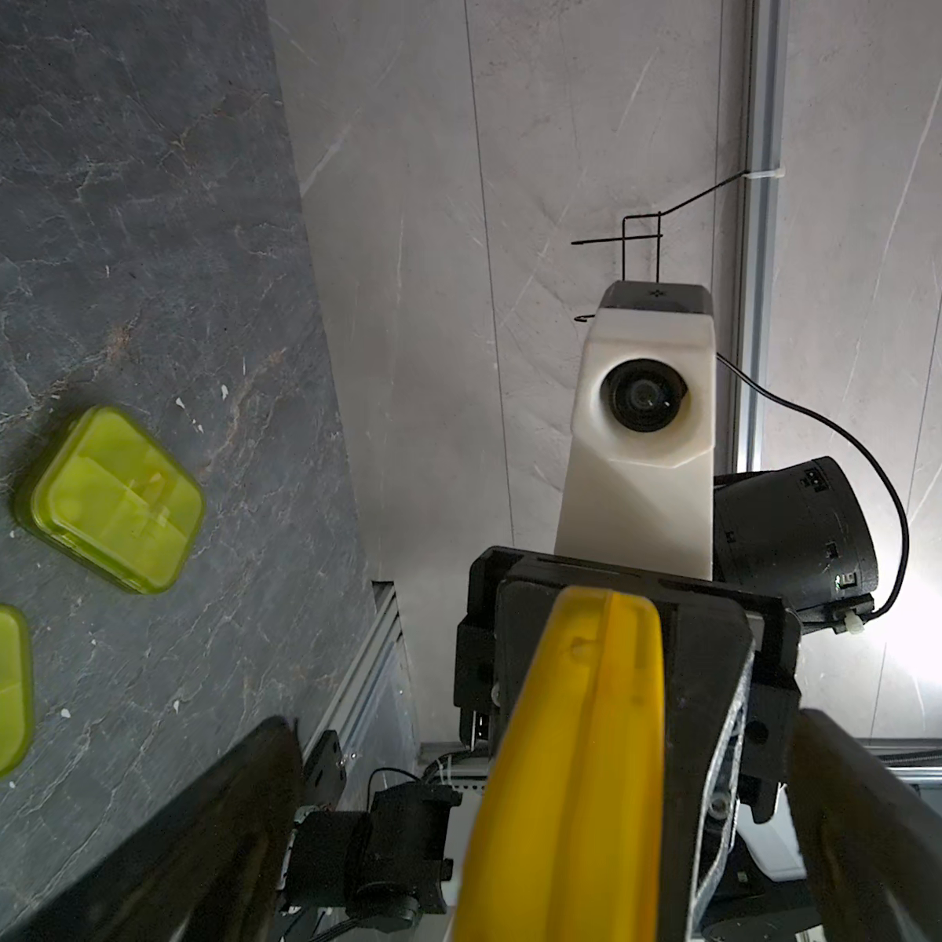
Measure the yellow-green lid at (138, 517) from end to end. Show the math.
True size ≈ 9.1 cm
Endpoints: (51, 451), (188, 554)
Apparent size = √((188 - 51)² + (554 - 451)²) = 171 px
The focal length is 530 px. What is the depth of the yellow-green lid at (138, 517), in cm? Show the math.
Depth = focal length × true size / apparent size = 530 × 9.1 / 171 = 28.2 cm
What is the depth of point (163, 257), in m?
0.348
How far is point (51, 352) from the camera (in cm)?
27.1
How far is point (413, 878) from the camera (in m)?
0.406
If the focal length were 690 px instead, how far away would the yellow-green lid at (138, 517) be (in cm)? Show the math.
Depth = focal length × true size / apparent size = 690 × 9.1 / 171 = 36.7 cm
